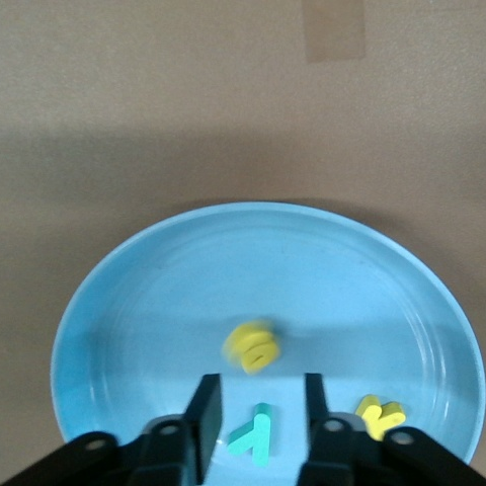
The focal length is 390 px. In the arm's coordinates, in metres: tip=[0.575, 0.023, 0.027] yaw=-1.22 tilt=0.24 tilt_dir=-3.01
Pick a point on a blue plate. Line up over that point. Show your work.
Blue plate: pixel (361, 316)
Going straight down, the gripper lands at: (268, 360)
Error right in the picture: about 0.044 m
Error up in the picture: about 0.022 m
Picture right, in the arm's axes = (cos(yaw), sin(yaw)) = (cos(-1.22), sin(-1.22)) = (0.344, -0.939)
Picture up, in the arm's axes = (-sin(yaw), cos(yaw)) = (0.939, 0.344)
Move = error right * picture right + error up * picture up = 0.044 * (0.344, -0.939) + 0.022 * (0.939, 0.344) = (0.036, -0.034) m
Target = tip + move = (0.575, 0.023) + (0.036, -0.034) = (0.611, -0.011) m
Length of the move = sqrt(0.036^2 + (-0.034)^2) = 0.050 m
Lined up before moving (within 0.02 m)? 0.050 >= 0.02, so no
